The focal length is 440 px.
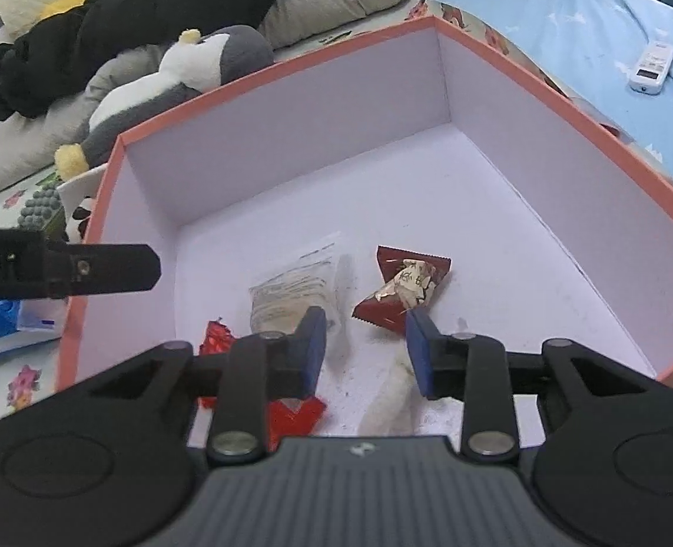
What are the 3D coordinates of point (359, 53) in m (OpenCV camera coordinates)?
(0.018, -0.188, 0.340)

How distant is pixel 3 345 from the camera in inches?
14.61

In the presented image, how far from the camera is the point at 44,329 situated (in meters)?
0.361

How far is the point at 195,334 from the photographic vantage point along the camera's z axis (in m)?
0.335

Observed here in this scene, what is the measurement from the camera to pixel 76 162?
400 mm

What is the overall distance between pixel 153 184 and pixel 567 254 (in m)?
0.356

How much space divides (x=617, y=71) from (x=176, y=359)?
53.2 cm

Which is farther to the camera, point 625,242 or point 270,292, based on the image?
point 270,292

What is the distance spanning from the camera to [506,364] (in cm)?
8.2

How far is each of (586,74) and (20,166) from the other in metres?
0.900

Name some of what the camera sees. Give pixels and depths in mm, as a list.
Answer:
- brown snack wrapper (405, 291): 270 mm

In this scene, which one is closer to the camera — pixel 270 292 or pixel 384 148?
pixel 270 292

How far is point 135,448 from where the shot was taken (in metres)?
0.056

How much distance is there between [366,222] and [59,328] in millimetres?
319

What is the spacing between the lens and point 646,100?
35.0 centimetres

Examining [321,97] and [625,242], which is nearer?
[625,242]

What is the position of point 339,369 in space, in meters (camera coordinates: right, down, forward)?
(0.001, 0.063, 0.282)

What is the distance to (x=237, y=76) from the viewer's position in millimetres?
479
